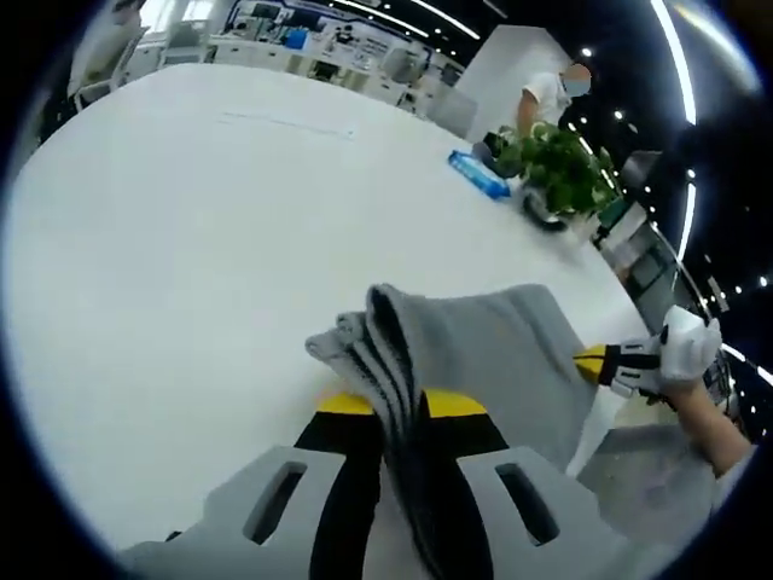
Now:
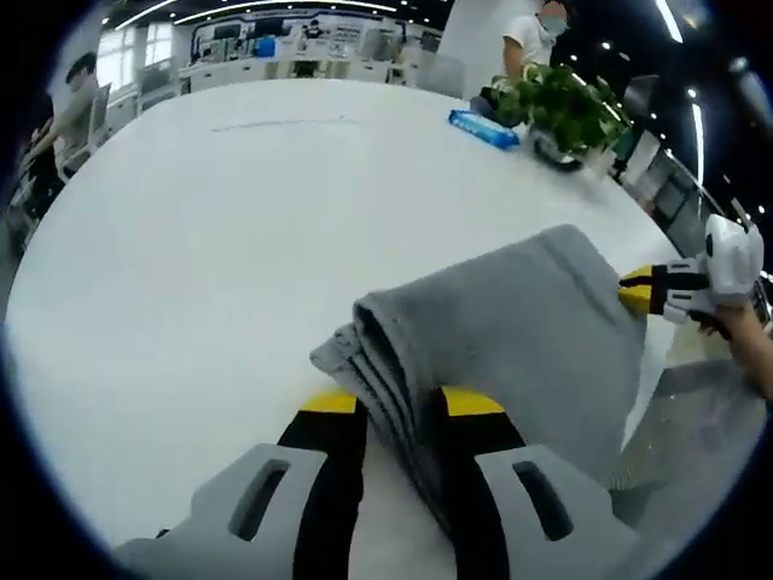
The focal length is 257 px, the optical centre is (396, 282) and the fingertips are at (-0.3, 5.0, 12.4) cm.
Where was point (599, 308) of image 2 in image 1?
[557, 367]
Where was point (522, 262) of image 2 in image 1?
[492, 312]
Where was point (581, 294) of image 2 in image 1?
[542, 352]
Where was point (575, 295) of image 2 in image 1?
[536, 351]
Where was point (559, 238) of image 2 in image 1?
[530, 296]
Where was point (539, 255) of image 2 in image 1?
[507, 309]
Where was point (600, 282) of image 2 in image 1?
[561, 343]
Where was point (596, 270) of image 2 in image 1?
[558, 331]
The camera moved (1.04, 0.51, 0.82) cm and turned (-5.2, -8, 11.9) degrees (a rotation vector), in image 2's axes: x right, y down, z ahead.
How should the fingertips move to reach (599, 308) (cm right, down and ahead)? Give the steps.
In image 1: (557, 367)
Lens distortion: too large to triangulate
Depth by eye ≈ 18.9 cm
Right of the camera ≈ 19.5 cm
Down from the camera ≈ 2.5 cm
Offset = (right, down, depth) - fingertips = (19.5, 2.5, 18.9) - (-0.3, 5.0, 12.4) = (19.8, -2.5, 6.5) cm
Between the fingers? no
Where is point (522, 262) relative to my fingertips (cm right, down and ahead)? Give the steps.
In image 1: (492, 312)
Lens distortion: too large to triangulate
Depth by eye ≈ 19.8 cm
Right of the camera ≈ 10.6 cm
Down from the camera ≈ -1.6 cm
Offset = (right, down, depth) - fingertips = (10.6, -1.6, 19.8) - (-0.3, 5.0, 12.4) = (10.9, -6.6, 7.4) cm
Between the fingers? no
